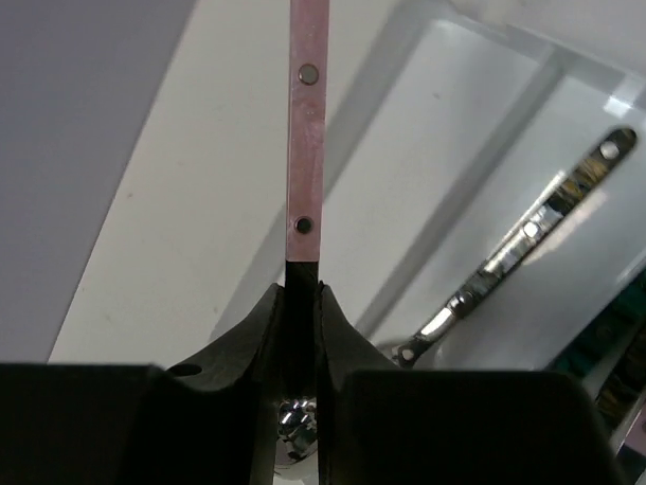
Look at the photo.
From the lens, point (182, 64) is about 355 millimeters away.
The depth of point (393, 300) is 247 millimeters.
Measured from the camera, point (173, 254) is 369 millimeters away.
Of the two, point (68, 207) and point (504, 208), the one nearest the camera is point (504, 208).
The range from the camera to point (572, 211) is 195 millimeters.
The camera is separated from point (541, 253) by 202 millimeters.
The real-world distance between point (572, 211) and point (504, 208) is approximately 30 millimeters.
